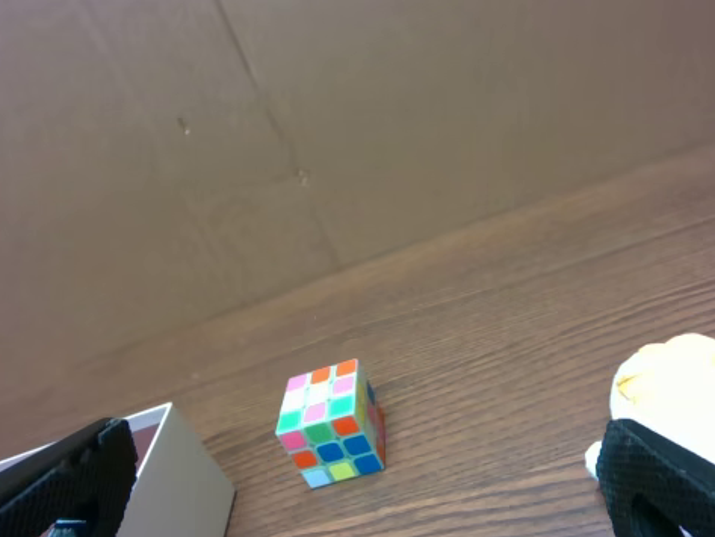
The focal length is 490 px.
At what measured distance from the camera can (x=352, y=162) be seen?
581mm

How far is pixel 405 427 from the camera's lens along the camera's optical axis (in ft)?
1.16

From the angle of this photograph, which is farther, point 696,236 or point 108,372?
point 108,372

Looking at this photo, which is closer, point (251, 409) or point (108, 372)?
point (251, 409)

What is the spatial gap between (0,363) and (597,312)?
79.6 centimetres

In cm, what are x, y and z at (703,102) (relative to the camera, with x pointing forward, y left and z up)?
(54.2, -38.8, 18.6)

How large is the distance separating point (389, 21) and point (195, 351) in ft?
1.44

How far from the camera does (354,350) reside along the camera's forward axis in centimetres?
46.8

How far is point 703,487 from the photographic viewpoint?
0.219 ft

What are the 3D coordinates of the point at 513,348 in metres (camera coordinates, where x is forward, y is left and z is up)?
(0.383, -0.122, -0.063)

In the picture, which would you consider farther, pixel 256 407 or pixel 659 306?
pixel 256 407

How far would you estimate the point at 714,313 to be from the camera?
334 mm

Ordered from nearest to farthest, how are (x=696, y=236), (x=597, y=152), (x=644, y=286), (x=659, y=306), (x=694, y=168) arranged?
(x=659, y=306) < (x=644, y=286) < (x=696, y=236) < (x=694, y=168) < (x=597, y=152)

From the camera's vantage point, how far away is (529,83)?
1.768ft

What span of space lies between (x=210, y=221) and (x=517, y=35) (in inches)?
16.29

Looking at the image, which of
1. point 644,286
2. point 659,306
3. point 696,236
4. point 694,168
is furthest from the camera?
point 694,168

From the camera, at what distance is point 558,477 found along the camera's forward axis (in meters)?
0.28

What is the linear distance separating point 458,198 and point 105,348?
0.54 metres

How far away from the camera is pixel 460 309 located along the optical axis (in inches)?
18.09

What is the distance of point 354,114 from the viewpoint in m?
0.56

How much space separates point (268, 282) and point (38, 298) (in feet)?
1.05

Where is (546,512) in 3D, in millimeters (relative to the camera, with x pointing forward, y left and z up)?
(260, -101, -130)

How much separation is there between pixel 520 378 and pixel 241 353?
32.0 cm
